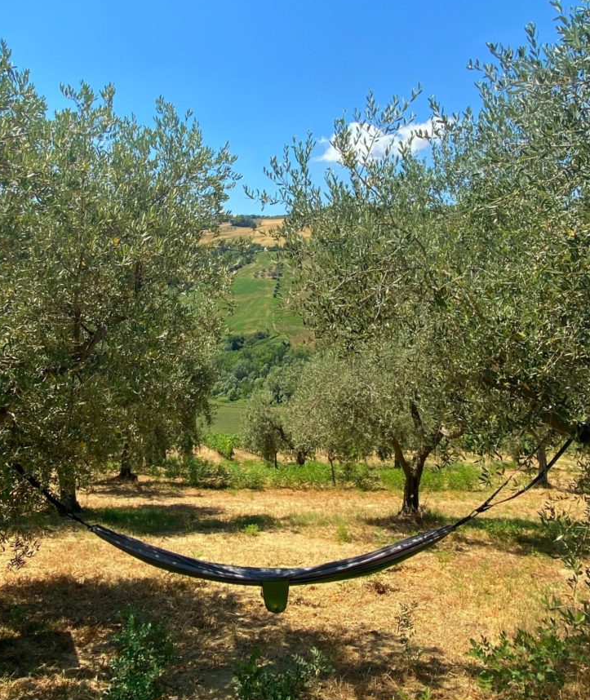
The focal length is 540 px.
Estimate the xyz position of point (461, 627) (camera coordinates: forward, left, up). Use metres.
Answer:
(7.28, -2.21, -3.71)

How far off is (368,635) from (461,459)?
708 cm

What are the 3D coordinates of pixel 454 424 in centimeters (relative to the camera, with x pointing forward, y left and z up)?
(576, -168, -79)

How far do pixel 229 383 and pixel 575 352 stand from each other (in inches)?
2860

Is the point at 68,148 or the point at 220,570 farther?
the point at 68,148

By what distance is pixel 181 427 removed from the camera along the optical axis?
17930mm

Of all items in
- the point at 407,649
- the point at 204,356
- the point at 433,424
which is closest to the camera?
the point at 407,649

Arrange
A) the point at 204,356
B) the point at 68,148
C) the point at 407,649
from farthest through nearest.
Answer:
1. the point at 204,356
2. the point at 68,148
3. the point at 407,649

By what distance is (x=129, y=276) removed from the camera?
23.8 ft

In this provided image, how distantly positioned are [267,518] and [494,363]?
479 inches

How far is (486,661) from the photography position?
5.05 metres

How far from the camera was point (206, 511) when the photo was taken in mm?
16643

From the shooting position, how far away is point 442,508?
17466 millimetres

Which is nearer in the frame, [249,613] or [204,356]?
[249,613]

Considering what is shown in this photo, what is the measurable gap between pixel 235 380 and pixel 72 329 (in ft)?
231

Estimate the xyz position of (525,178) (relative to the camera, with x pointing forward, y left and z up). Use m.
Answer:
(5.09, -2.11, 1.58)

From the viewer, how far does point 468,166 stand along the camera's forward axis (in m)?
6.05

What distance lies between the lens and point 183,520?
14.8 metres

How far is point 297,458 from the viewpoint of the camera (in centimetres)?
3280

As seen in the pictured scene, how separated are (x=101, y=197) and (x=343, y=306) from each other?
13.9 feet

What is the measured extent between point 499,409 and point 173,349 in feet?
16.4

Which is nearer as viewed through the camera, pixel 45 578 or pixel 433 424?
pixel 45 578

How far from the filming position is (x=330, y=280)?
212 inches
